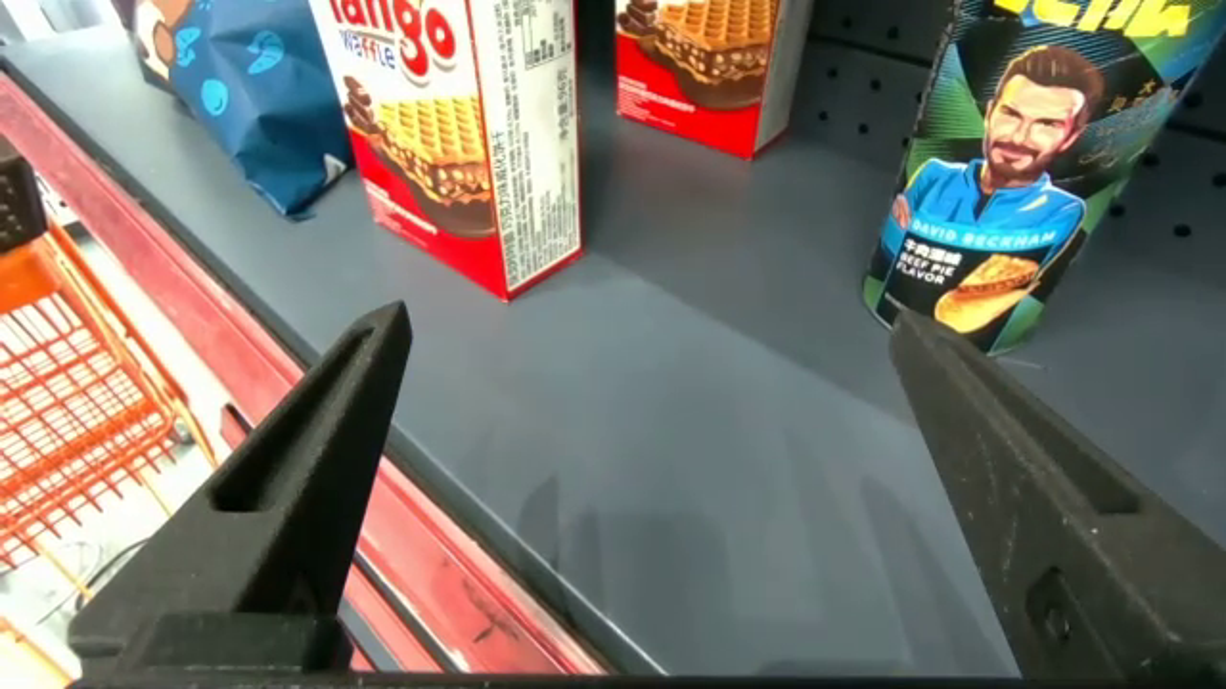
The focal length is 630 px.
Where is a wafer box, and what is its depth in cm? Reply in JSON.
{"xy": [453, 67], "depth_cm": 23.1}
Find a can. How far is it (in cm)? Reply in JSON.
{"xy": [1062, 75], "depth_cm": 19.1}
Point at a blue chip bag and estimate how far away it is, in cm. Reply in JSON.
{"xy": [232, 50], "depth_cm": 30.7}
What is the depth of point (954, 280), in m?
0.250
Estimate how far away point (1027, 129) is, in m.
0.205
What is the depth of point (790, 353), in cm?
26.5
